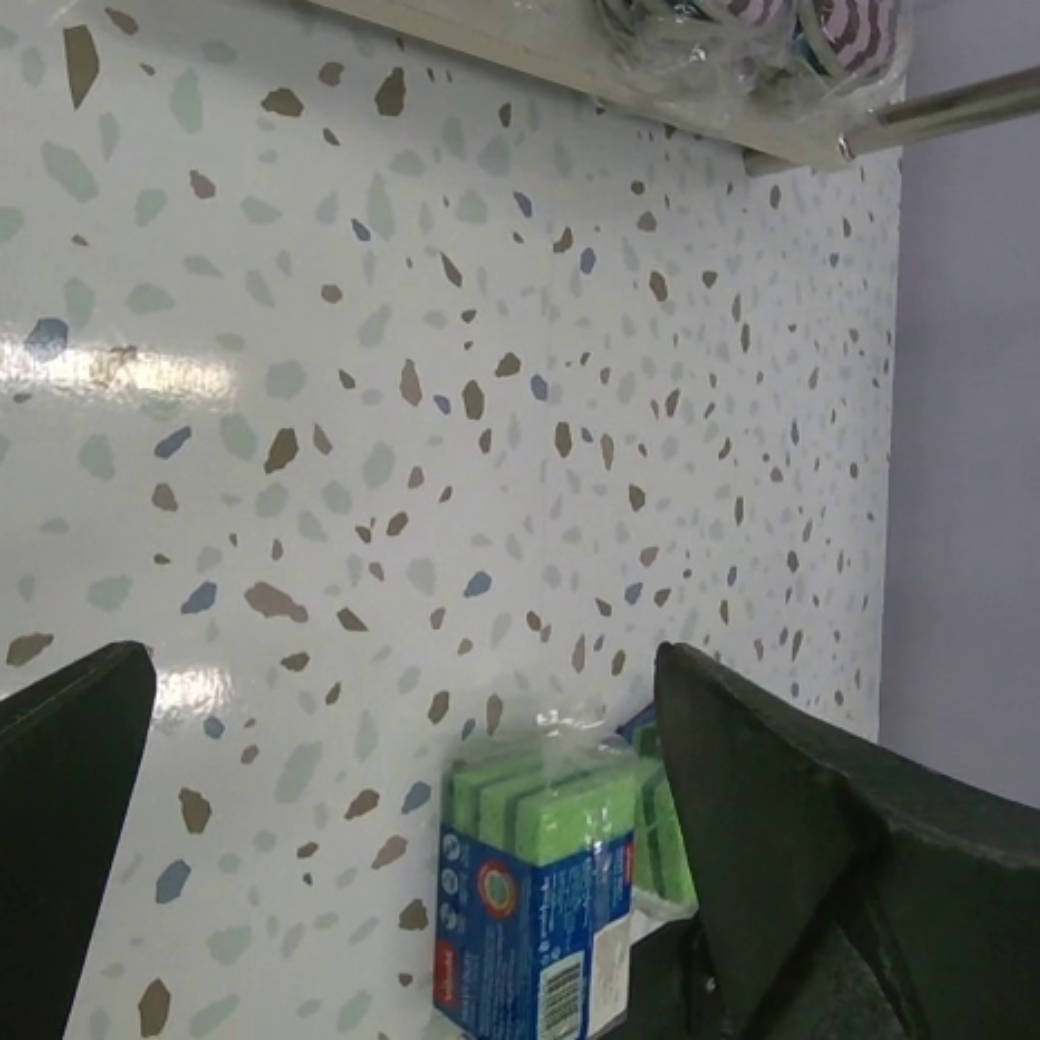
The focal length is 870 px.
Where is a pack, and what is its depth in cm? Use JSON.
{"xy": [556, 896], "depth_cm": 37.0}
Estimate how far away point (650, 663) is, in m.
0.534
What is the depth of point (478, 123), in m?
0.408
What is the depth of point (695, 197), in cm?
54.6
